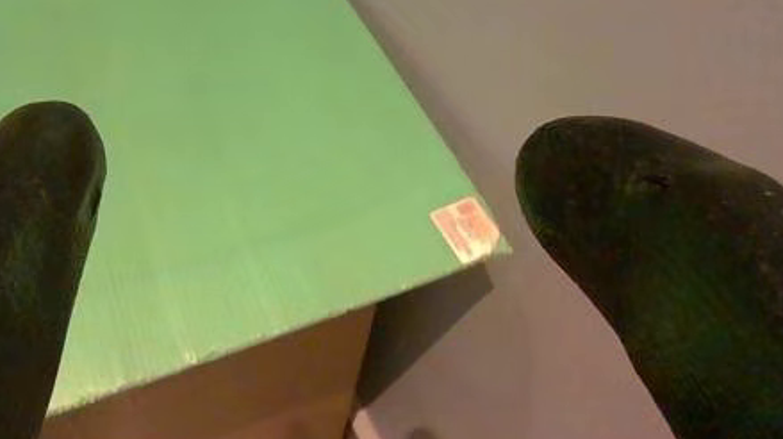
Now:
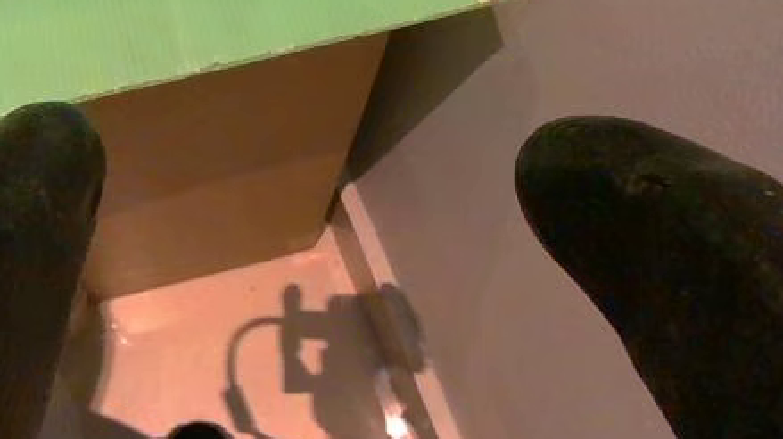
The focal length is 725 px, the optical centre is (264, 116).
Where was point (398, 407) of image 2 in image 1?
out of view
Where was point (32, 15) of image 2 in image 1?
hidden
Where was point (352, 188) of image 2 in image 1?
[363, 415]
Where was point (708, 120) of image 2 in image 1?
hidden
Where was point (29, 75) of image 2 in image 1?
hidden
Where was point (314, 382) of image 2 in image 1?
out of view
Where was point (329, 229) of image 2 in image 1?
out of view
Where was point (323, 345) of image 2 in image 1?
out of view
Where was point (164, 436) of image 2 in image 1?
out of view
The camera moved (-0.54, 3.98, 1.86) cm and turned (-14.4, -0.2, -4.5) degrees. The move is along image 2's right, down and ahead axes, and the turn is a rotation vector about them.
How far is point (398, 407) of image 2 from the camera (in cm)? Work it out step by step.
Same point in image 1: out of view, so can't triangulate
Estimated depth ≈ 74.4 cm
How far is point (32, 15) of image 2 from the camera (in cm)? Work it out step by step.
Same point in image 1: hidden, so can't triangulate
Estimated depth ≈ 30.0 cm
